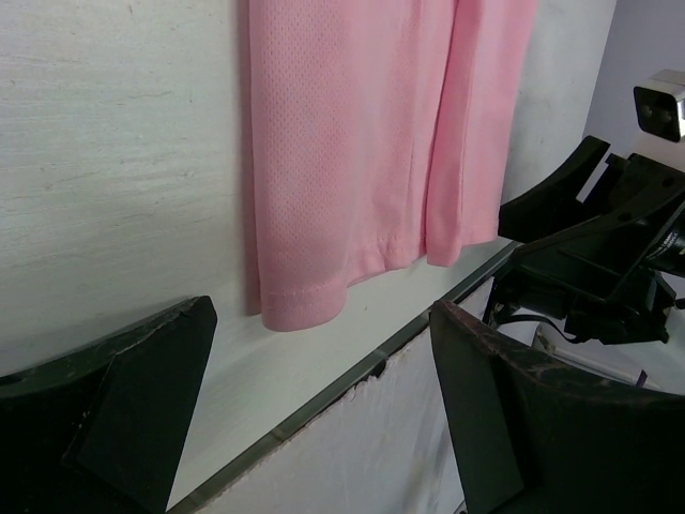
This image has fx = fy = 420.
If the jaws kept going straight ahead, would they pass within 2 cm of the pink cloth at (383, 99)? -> no
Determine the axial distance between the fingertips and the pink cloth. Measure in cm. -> That'd be 9.3 cm.
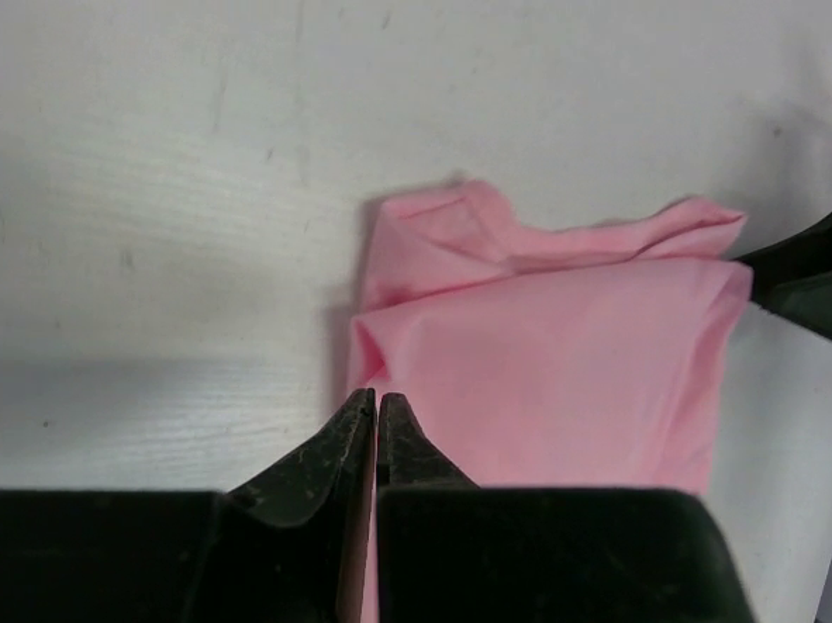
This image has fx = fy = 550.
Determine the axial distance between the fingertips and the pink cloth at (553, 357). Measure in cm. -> That'd be 7.3 cm.
